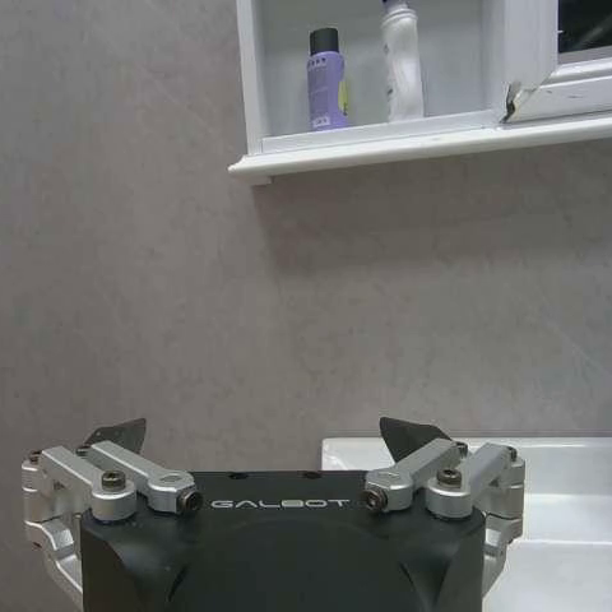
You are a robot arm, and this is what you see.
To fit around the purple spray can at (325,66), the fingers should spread 1.6 in.
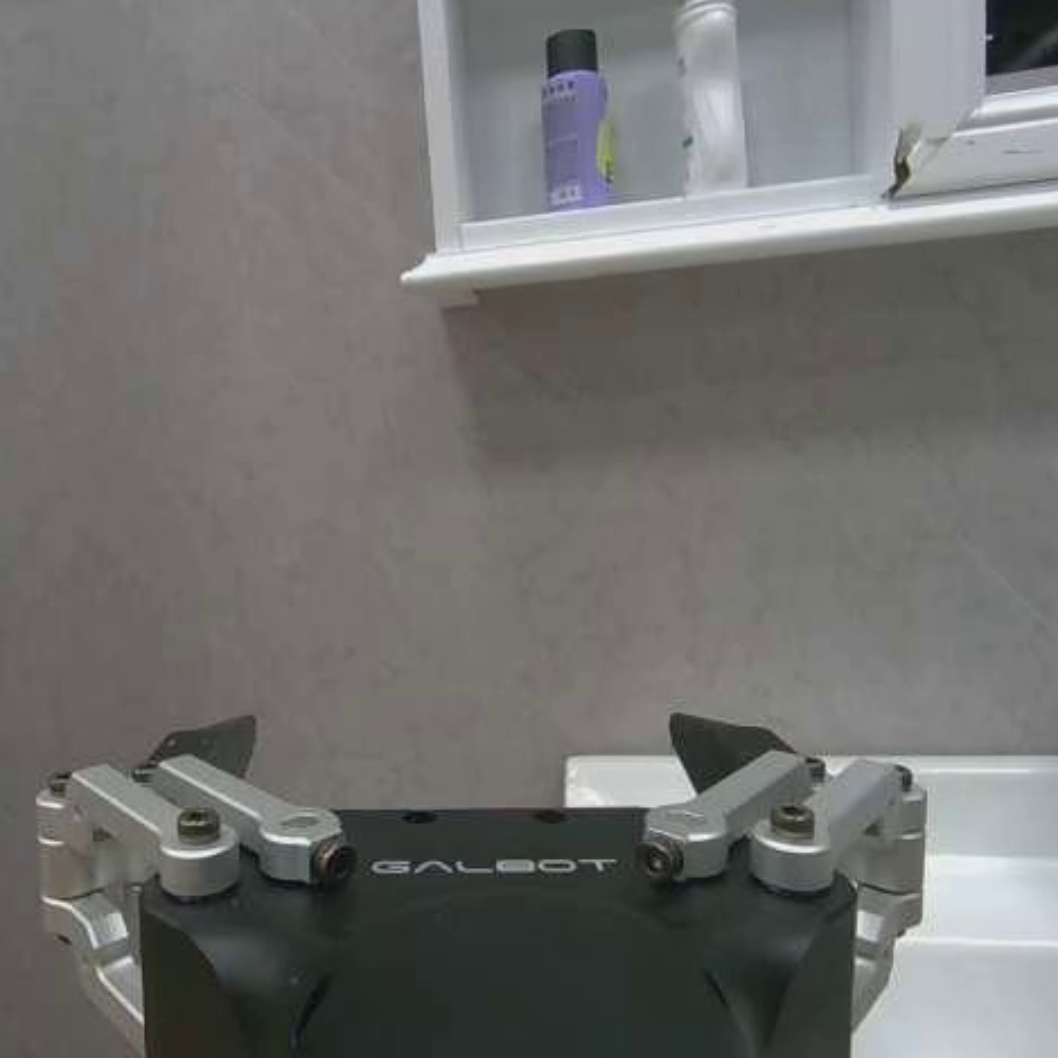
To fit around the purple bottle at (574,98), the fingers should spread 1.6 in.
